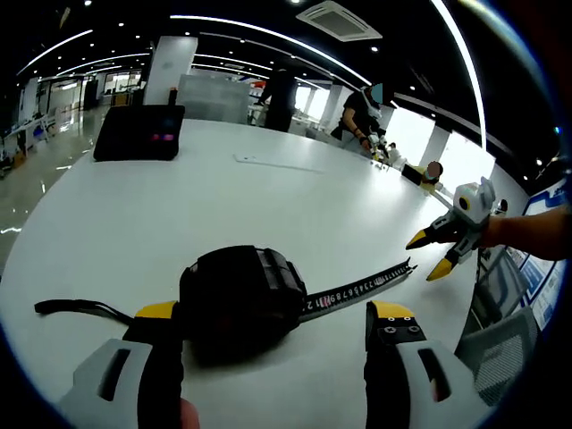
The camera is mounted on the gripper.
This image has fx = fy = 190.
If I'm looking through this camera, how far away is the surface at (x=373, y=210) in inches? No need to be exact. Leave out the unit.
19

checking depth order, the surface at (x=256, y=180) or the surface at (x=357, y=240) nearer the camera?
surface at (x=357, y=240)

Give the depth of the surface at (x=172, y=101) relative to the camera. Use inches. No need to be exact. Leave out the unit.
120

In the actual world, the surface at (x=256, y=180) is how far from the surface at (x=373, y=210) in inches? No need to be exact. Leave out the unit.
13

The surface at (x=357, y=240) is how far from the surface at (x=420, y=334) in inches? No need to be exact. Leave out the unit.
11

